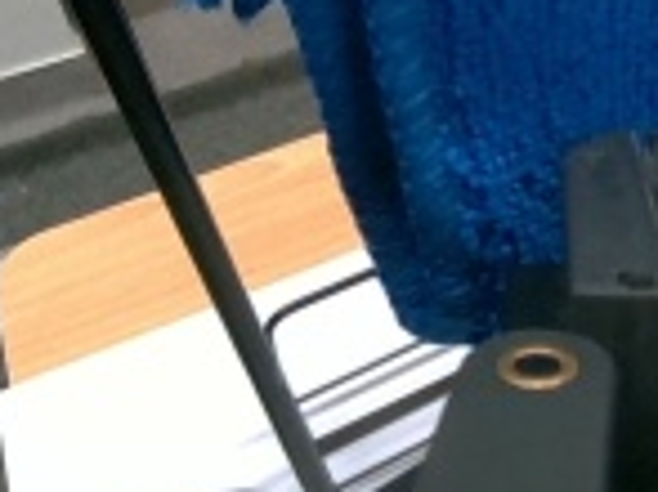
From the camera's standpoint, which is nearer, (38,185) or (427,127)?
(427,127)

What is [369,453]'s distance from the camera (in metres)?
0.348

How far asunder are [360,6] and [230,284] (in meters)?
0.055

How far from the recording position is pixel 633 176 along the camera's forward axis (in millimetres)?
93

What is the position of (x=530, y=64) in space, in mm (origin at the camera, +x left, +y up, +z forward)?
(-24, 21, 112)

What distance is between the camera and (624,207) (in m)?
0.087

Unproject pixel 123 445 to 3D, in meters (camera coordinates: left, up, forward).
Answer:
(0.069, -0.069, 0.371)

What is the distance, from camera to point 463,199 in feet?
0.390

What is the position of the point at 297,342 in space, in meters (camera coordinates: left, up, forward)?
(0.010, -0.036, 0.385)

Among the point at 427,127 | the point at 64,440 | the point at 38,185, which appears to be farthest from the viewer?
the point at 38,185

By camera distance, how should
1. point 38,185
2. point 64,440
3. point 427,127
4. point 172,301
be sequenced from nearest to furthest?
point 427,127, point 64,440, point 172,301, point 38,185

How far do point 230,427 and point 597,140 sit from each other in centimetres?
27.1

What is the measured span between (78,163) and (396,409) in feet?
3.702

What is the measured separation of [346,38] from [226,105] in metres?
1.369

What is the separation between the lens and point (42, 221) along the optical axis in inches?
53.24

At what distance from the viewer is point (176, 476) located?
35.8cm

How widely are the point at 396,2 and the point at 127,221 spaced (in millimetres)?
380

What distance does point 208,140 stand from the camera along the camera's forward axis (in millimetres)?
1403

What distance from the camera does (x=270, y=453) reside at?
35.6 centimetres

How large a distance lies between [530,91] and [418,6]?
1.8cm

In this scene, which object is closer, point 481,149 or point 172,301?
point 481,149

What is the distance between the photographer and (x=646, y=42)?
4.42 inches

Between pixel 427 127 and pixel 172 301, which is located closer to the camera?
pixel 427 127
